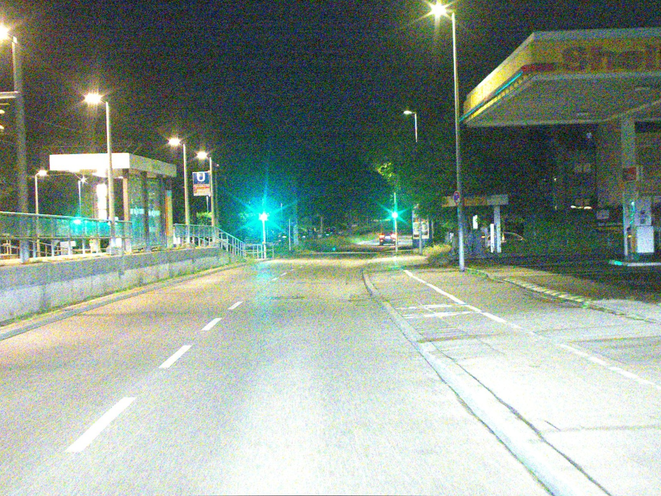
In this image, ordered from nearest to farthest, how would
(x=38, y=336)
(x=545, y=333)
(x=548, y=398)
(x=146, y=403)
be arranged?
(x=548, y=398) → (x=146, y=403) → (x=545, y=333) → (x=38, y=336)

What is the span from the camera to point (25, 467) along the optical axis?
930cm

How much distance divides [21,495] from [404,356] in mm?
9426

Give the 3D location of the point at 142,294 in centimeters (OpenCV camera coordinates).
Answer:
(-467, 115, 3505)

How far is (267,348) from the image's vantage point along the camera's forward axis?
18.9m

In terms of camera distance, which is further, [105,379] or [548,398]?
[105,379]

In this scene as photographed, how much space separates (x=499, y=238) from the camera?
69529 millimetres

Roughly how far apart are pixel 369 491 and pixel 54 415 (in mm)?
4555

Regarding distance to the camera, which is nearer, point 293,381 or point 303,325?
point 293,381

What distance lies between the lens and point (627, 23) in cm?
3202

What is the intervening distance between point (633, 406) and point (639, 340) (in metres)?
5.64

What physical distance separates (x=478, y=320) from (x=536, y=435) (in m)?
12.7

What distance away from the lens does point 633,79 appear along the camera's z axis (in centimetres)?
3198

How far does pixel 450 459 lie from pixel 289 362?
23.9ft

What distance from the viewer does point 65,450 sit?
9985 mm

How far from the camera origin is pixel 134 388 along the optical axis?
1405cm

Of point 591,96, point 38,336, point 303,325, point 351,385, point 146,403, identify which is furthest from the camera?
point 591,96

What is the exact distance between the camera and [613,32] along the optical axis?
3191 centimetres

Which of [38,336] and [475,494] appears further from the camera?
[38,336]

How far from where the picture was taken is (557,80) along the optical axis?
32003 millimetres

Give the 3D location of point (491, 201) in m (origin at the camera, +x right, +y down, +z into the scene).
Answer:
(7.10, -2.03, 62.52)

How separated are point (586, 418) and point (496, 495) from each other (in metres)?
2.34

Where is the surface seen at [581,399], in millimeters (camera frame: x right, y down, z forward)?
(1973, 1183, 11184)
